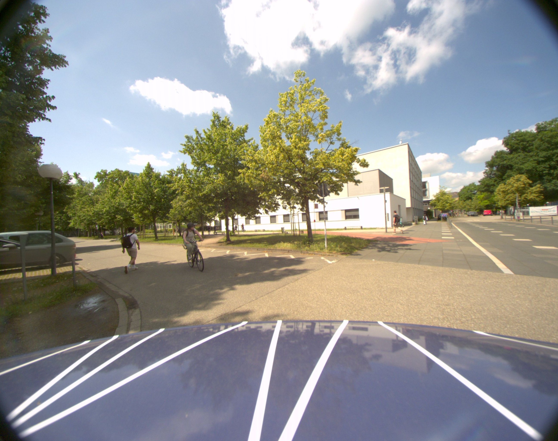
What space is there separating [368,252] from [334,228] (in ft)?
68.7

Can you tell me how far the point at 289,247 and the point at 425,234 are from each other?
11.6m

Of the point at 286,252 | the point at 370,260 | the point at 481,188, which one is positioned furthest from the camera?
the point at 481,188

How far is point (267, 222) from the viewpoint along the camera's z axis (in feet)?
126

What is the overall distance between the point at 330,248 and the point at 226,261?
480 centimetres

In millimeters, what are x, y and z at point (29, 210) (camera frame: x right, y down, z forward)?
(-20656, -1019, 16143)

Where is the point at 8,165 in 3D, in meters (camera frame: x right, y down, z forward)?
(-7.43, -1.57, 5.36)

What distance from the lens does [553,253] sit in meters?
7.24

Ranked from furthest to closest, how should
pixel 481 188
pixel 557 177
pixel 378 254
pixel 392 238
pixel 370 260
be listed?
pixel 481 188 → pixel 557 177 → pixel 392 238 → pixel 378 254 → pixel 370 260

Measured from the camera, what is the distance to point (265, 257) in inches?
358

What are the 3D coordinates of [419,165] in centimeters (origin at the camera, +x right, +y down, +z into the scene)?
(4015, -1660, 5664)

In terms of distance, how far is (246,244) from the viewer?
1353 centimetres

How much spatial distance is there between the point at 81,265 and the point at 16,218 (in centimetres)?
1213

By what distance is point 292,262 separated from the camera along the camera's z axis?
7721mm

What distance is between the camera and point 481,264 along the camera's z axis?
606 centimetres

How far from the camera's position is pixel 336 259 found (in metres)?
7.54

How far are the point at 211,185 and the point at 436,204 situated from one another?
43100 mm

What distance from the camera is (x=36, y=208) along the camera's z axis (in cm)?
1699

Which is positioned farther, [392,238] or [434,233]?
[434,233]

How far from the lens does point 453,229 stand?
19.3m

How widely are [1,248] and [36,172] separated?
4942 mm

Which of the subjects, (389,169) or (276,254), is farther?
(389,169)

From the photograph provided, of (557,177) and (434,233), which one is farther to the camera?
(557,177)
